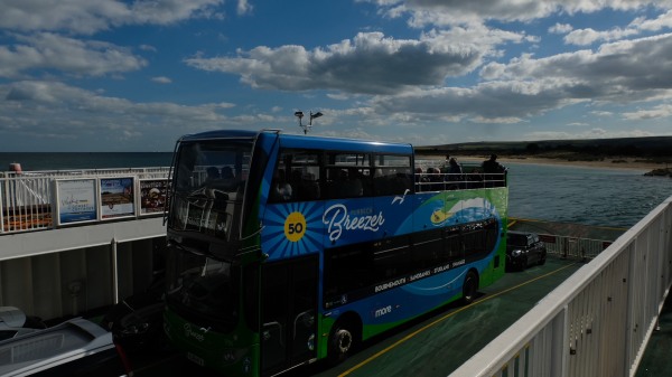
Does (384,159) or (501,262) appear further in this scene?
(501,262)

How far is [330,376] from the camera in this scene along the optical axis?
381 inches

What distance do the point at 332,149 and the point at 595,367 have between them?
6.93 meters

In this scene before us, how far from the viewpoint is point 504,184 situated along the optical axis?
16406 mm

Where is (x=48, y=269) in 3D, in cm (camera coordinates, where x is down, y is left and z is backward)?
(251, 893, -1384)

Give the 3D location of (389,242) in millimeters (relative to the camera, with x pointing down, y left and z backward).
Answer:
(1352, -1338, -11195)

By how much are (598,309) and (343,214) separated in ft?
22.1

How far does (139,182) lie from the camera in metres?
14.0

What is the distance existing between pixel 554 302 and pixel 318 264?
23.5ft

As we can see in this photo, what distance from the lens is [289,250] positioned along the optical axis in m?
8.58

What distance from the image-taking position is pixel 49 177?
1241cm

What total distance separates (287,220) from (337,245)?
1.62m

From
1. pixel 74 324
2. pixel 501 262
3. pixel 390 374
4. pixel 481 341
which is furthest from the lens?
pixel 501 262

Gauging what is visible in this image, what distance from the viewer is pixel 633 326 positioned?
455 cm

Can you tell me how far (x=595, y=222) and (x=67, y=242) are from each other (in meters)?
67.1

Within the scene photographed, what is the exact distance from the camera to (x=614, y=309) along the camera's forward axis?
373cm

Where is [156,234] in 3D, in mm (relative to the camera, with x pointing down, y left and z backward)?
(1492, 5842, -14469)

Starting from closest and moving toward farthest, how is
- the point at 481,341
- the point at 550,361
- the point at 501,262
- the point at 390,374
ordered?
the point at 550,361 < the point at 390,374 < the point at 481,341 < the point at 501,262

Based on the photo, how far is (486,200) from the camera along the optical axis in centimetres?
1545

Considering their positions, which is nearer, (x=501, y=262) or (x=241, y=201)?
(x=241, y=201)

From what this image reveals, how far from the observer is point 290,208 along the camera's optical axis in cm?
859

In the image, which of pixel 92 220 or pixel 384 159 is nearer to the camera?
pixel 384 159

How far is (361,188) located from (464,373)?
8.75 metres
